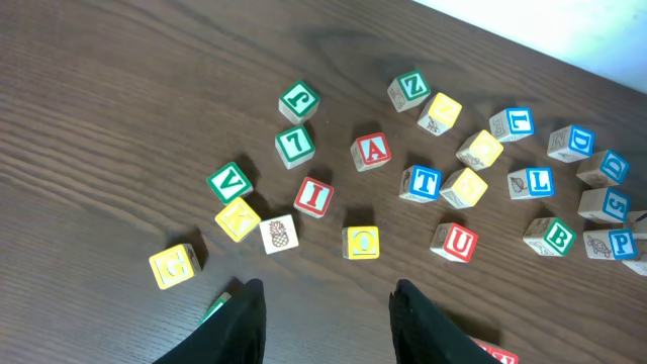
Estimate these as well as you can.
side offset the yellow-faced cube located at (237, 218) (cm; positive means right): -7.9
the yellow cube located at (360, 237) fingertip range (cm): 21.7
fingertip plane to the yellow-faced cube located at (237, 218) (cm): 18.0
